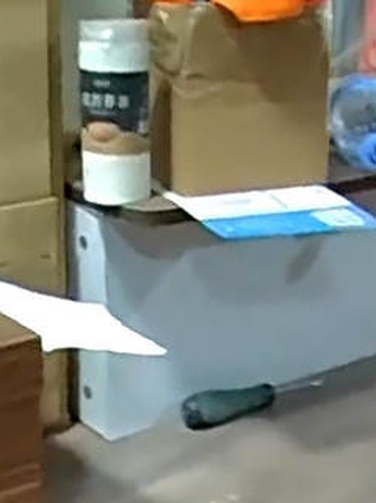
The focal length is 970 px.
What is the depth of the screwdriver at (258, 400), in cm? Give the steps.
Edge pixels: (180, 415), (323, 382)
Real span across the line of sight ~ 15.3 cm
Span in the image = sqrt((323 - 180)**2 + (415 - 382)**2) = 147 px
Distance = focal length * real span / span in the image = 970 * 15.3 / 147 = 101.0 cm
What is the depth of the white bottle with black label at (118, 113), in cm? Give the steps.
Edge pixels: (113, 18), (114, 207)
Real span across the line of sight ~ 16.3 cm
Span in the image = sqrt((114 - 113)**2 + (207 - 18)**2) = 189 px
Distance = focal length * real span / span in the image = 970 * 16.3 / 189 = 83.7 cm
